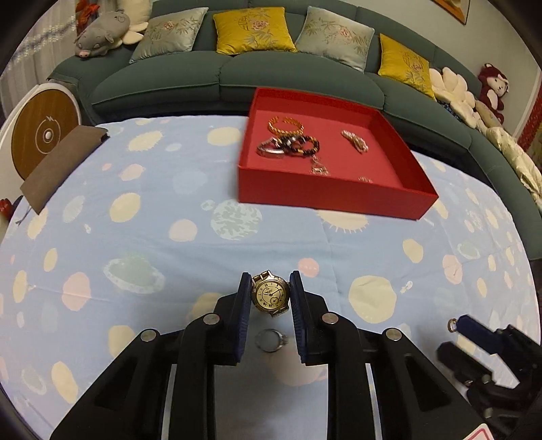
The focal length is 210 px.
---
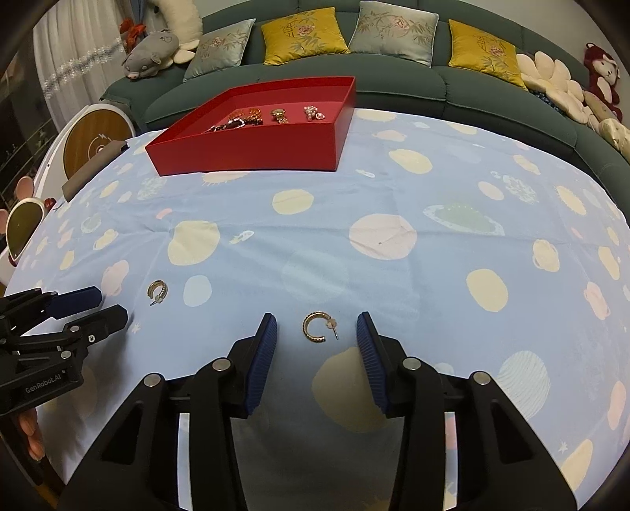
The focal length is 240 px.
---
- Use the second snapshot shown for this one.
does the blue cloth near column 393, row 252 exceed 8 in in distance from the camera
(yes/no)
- No
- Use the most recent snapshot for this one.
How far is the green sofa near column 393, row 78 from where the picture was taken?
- Judging by eye, the green sofa near column 393, row 78 is 25.4 in from the camera.
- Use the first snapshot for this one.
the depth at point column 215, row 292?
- The camera sees point column 215, row 292 at a depth of 6.5 in.
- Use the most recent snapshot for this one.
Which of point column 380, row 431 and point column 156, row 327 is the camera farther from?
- Depth comparison of point column 380, row 431 and point column 156, row 327: the farther is point column 156, row 327.
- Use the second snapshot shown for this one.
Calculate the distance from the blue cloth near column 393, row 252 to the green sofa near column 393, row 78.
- Measured in 3D, the distance from the blue cloth near column 393, row 252 to the green sofa near column 393, row 78 is 31.9 in.
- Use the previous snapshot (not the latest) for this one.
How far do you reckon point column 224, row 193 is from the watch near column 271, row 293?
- The watch near column 271, row 293 lies at a distance from point column 224, row 193 of about 5.7 in.
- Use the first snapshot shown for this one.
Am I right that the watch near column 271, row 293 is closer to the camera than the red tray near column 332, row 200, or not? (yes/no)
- Yes
